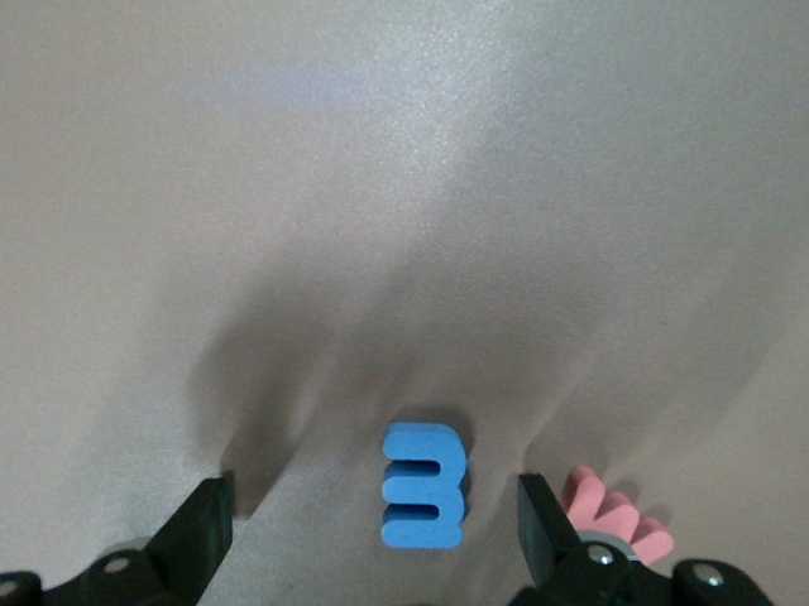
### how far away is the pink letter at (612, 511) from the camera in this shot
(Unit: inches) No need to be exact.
Roughly 6 inches from the viewpoint.

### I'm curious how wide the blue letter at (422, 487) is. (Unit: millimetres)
23 millimetres

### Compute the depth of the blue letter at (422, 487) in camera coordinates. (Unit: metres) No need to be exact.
0.14 metres, roughly.

